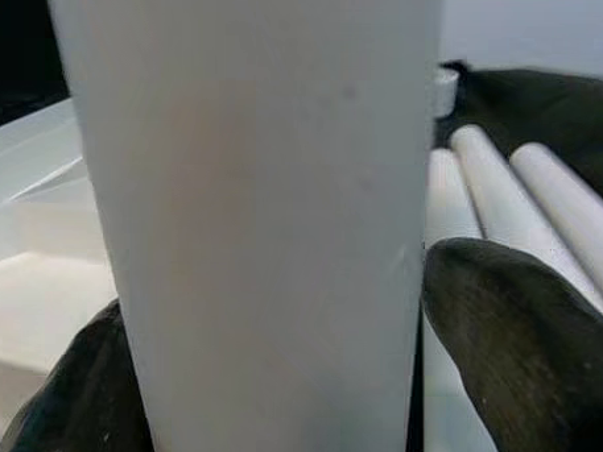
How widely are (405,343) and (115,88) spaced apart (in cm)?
4.6

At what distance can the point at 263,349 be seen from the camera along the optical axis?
2.27 inches

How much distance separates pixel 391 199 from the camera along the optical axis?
0.057 metres

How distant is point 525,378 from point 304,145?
0.132 ft

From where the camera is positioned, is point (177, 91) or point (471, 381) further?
point (471, 381)

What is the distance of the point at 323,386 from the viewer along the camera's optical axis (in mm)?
61

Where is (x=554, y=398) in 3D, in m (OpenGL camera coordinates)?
(0.028, -0.019, -0.062)

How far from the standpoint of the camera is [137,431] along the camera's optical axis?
2.57 inches

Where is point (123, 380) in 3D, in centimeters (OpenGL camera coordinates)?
(-2.2, -1.9, -6.5)

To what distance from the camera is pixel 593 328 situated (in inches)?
2.61

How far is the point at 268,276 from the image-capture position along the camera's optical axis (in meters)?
0.055

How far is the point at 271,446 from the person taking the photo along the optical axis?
63 millimetres

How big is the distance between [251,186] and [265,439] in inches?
1.22

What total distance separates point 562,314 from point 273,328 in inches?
1.45

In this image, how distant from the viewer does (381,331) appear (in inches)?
2.49

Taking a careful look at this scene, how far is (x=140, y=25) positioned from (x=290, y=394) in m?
0.042

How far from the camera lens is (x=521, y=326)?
70mm

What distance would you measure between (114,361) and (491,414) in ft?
0.163

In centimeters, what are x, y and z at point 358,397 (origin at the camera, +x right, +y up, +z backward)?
(0.7, -2.0, -6.4)

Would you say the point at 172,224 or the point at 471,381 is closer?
the point at 172,224
